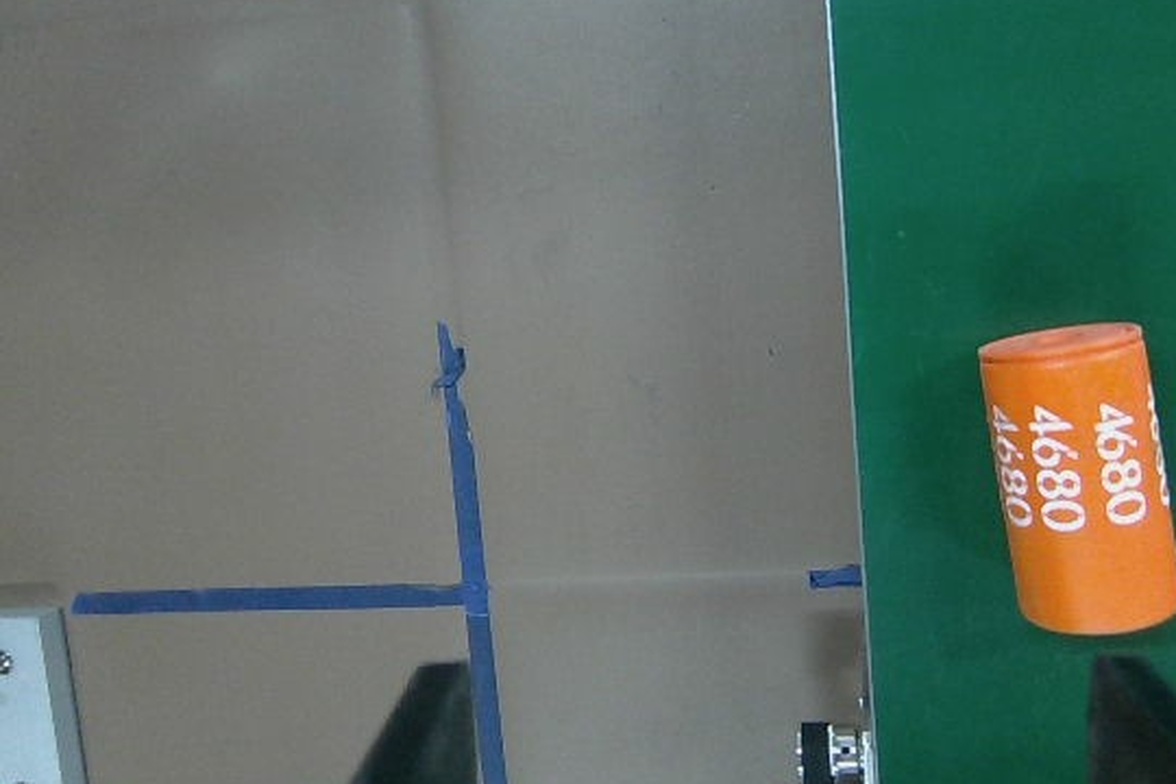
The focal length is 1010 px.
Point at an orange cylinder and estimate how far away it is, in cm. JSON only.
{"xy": [1072, 410], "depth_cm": 27.3}
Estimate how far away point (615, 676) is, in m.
0.412
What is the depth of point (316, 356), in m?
0.417
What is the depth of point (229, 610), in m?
0.432
